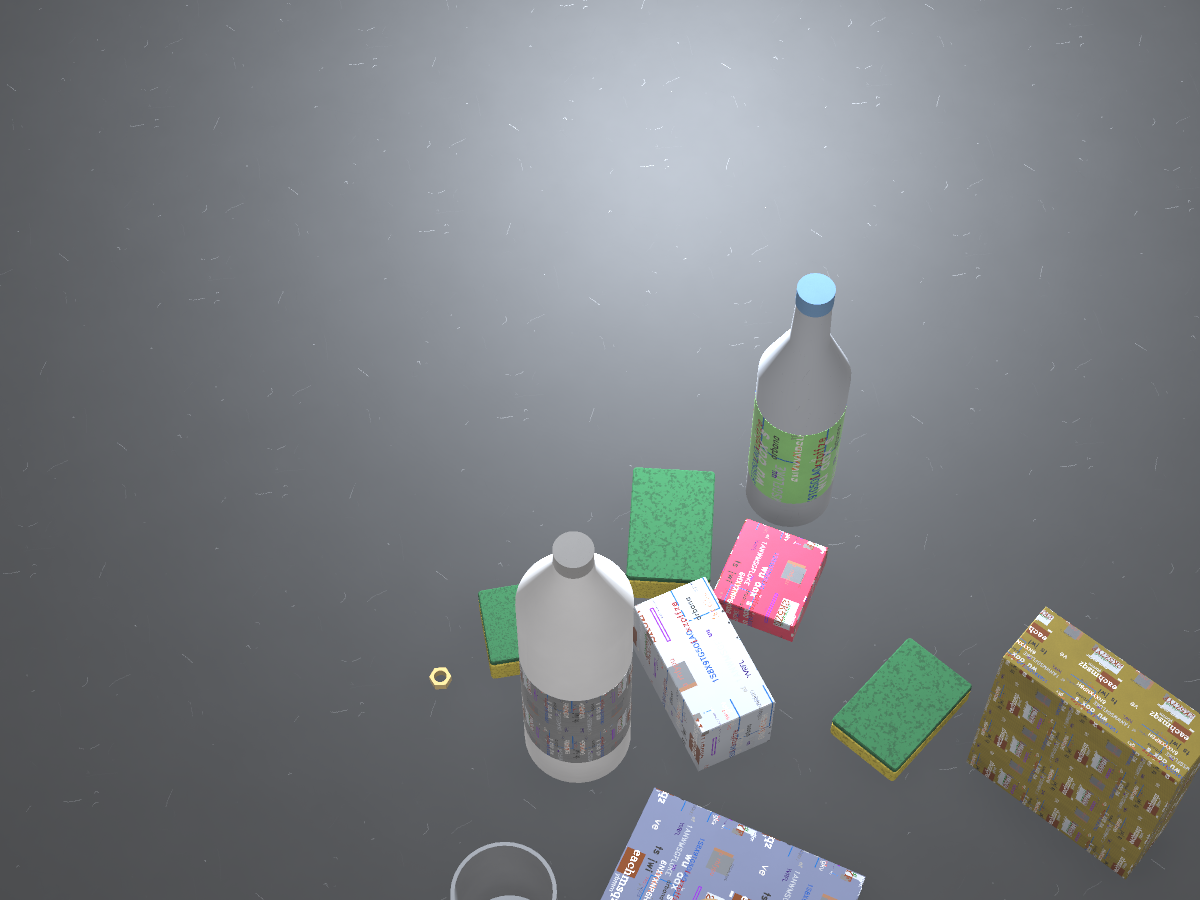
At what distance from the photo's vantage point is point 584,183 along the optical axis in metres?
2.12

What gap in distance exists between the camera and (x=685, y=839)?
68.50 inches

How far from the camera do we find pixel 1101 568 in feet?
6.21

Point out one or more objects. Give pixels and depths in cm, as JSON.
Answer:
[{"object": "box", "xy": [1087, 742], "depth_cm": 163.3}, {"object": "sponge", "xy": [669, 529], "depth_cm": 187.1}]

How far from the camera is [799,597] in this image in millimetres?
1848

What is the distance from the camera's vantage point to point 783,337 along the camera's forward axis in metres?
1.75

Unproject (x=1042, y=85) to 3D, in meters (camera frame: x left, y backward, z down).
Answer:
(-0.444, -2.187, -0.365)

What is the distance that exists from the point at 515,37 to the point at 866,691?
80.8 centimetres

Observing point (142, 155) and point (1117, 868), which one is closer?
point (1117, 868)

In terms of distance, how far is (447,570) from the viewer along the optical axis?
1893 mm

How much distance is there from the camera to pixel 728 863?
1729mm

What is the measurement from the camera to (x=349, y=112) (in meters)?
2.17

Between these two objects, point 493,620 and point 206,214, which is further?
point 206,214

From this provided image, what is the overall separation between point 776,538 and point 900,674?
161 millimetres

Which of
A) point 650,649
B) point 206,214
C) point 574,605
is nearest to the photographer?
point 574,605

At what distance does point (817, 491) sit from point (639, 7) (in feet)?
2.07

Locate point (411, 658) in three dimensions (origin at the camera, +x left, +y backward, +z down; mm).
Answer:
(160, -1848, 177)

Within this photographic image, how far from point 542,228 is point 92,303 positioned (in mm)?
430
